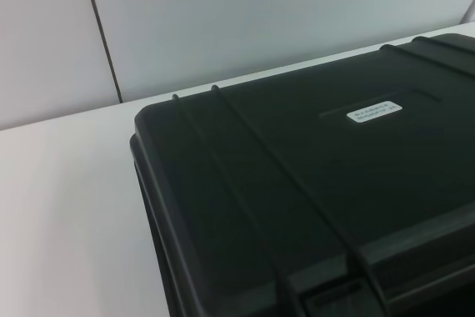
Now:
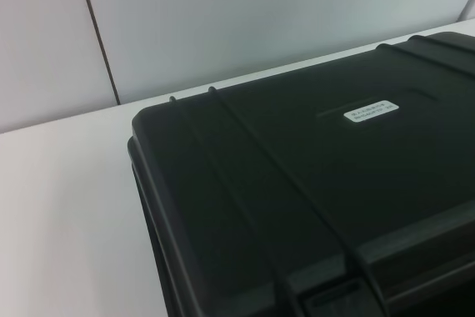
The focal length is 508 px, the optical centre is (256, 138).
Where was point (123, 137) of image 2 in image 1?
[126, 134]
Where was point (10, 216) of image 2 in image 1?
[12, 213]
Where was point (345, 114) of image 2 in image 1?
[348, 114]
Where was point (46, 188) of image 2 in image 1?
[48, 186]
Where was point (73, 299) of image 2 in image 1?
[74, 296]
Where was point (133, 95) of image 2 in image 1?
[136, 93]
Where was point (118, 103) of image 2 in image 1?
[121, 100]
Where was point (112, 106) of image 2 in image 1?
[114, 104]
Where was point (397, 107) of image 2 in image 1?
[400, 107]
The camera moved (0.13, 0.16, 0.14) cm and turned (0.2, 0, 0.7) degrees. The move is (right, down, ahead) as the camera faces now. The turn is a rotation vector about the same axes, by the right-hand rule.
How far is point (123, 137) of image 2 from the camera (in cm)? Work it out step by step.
Same point in image 1: (126, 134)
Lens distortion: small
Without the rotation = (126, 134) rotated by (-0.2, 0, -0.7) degrees = (126, 137)
Parallax in x = 126 − 123 = 3 px, too small to triangulate
Estimated depth ≈ 43.5 cm
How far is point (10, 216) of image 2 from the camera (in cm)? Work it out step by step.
Same point in image 1: (12, 213)
Lens distortion: small
Without the rotation = (12, 213) rotated by (-0.2, 0, -0.7) degrees = (13, 218)
Parallax in x = 13 − 10 = 3 px, too small to triangulate
Estimated depth ≈ 37.0 cm
